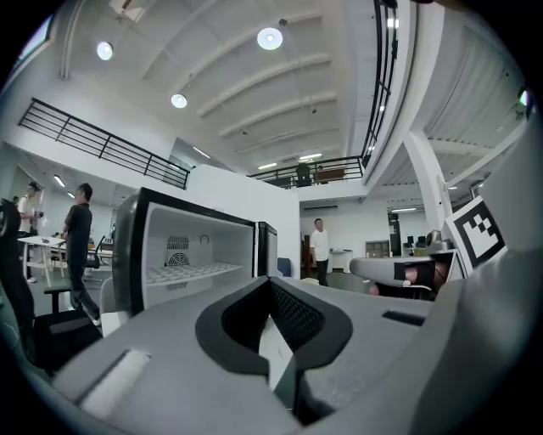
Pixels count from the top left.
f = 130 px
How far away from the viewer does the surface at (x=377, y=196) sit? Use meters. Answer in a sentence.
The camera sees the surface at (x=377, y=196) at a depth of 3.54 metres.
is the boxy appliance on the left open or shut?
it's open, and you can see its pale interior.
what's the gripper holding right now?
nothing that i can see
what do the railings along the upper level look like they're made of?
dark painted metal
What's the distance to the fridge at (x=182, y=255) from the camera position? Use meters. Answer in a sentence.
The distance from the camera to the fridge at (x=182, y=255) is 0.40 metres.
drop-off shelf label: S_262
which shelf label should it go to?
S_262
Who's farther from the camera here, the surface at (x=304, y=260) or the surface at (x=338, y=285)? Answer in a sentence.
Comparing the surface at (x=304, y=260) with the surface at (x=338, y=285), the object at greater depth is the surface at (x=304, y=260).
